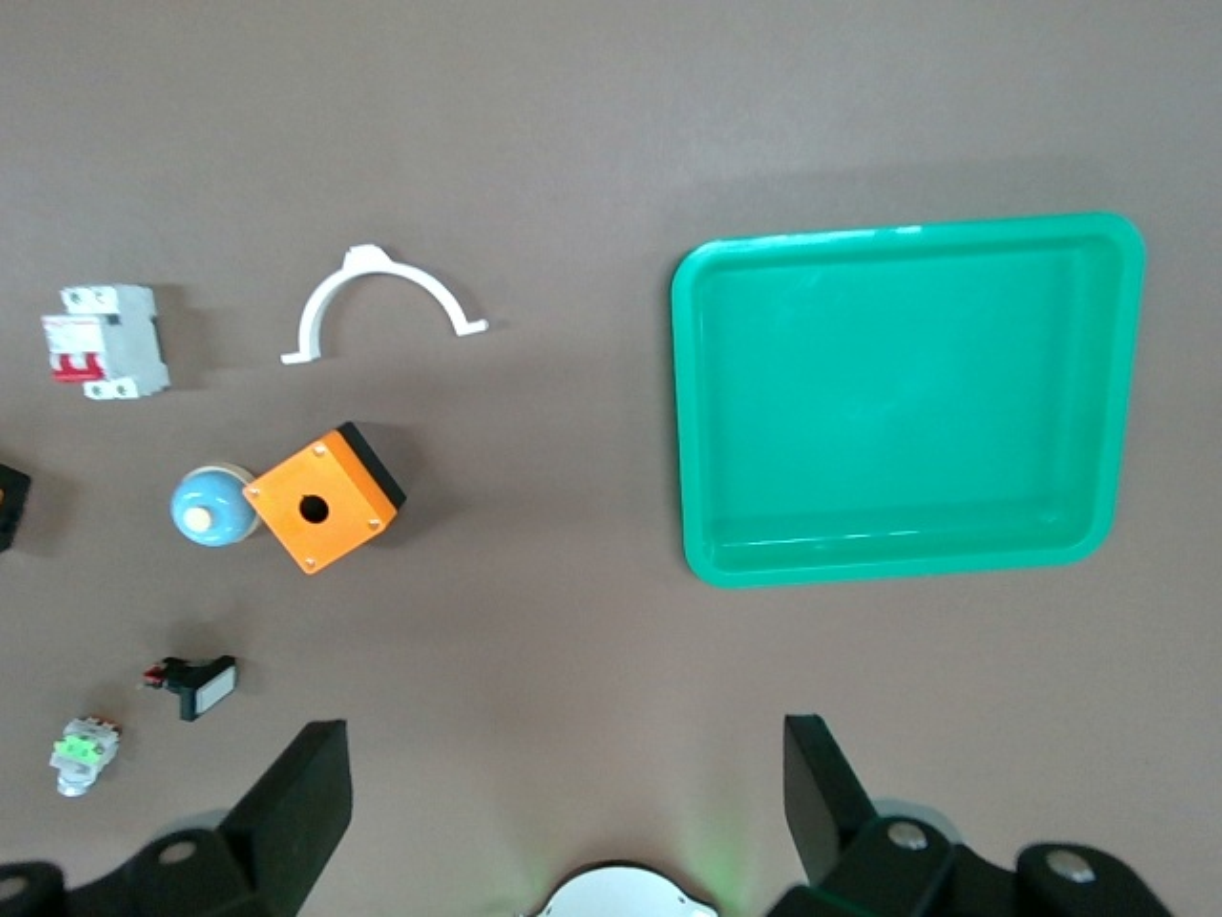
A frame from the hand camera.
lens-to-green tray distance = 56.4 cm
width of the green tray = 33.3 cm
